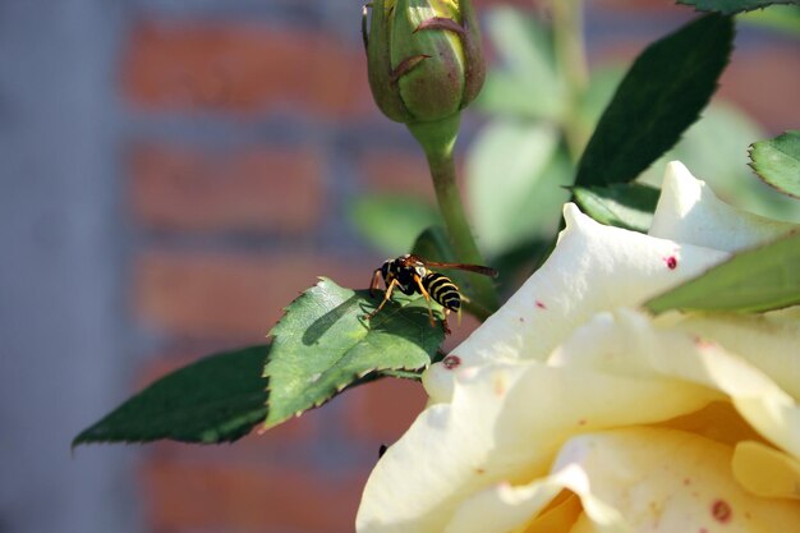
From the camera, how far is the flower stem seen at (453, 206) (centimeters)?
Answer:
Approx. 30.9 cm
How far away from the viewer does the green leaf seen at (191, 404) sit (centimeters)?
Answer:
Approx. 32.8 cm
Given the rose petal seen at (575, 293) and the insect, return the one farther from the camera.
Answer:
The insect
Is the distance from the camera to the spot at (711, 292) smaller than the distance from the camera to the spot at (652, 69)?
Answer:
Yep
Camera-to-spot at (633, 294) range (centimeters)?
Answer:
Approx. 25.8 cm
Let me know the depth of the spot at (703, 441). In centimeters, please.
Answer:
Approx. 26.1 cm
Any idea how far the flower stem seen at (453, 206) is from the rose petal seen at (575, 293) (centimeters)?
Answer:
Approx. 5.4 cm
